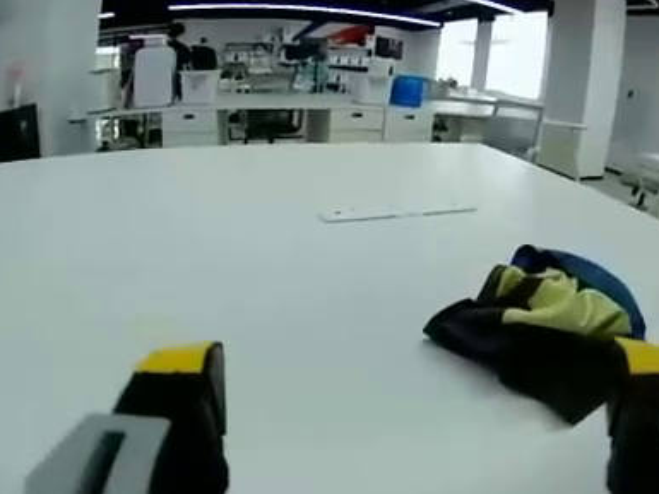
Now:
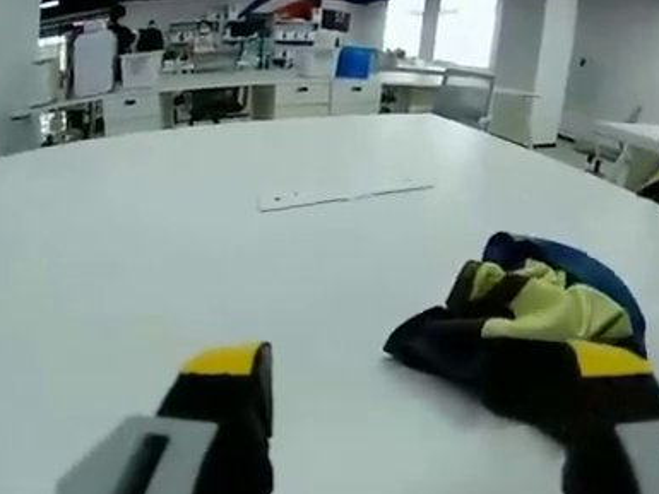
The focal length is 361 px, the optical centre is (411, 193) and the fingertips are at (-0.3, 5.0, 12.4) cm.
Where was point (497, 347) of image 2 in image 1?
[517, 332]
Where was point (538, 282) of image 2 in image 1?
[551, 283]
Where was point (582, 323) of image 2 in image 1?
[585, 317]
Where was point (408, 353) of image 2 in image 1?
[445, 335]
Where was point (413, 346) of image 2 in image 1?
[449, 328]
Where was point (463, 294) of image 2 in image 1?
[491, 291]
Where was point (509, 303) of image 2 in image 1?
[528, 299]
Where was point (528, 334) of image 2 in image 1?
[539, 321]
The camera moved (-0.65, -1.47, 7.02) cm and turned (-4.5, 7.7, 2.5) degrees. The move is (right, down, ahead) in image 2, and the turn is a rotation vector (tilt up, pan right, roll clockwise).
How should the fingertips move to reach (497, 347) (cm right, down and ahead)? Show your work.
Match in image 1: (517, 332)
Lens distortion: noticeable, but triangulation still works here
Corrected for the turn = (517, 332) rotated by (4.5, -7.7, -2.5) degrees = (469, 293)
Parallax in y = 293 - 347 = -54 px
Pixels from centre = 293 - 193 = 100 px
Depth = (focal length · move down - pixels from centre · move ahead) / parallax = (361 · (-1.47) - 100 · 7.02) / (-54) = (-530.67 - 702) / (-54) = -1232.67 / (-54) = 22.8 cm
Right of the camera ≈ 5.9 cm
Down from the camera ≈ 10.6 cm
Offset = (right, down, depth) - fingertips = (5.9, 10.6, 22.8) - (-0.3, 5.0, 12.4) = (6.2, 5.6, 10.4) cm
Between the fingers? no
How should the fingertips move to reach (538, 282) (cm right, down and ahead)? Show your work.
Match in image 1: (551, 283)
Lens distortion: too large to triangulate
Depth ≈ 25.1 cm
Right of the camera ≈ 9.4 cm
Down from the camera ≈ 6.6 cm
Offset = (right, down, depth) - fingertips = (9.4, 6.6, 25.1) - (-0.3, 5.0, 12.4) = (9.7, 1.6, 12.7) cm
Between the fingers? no
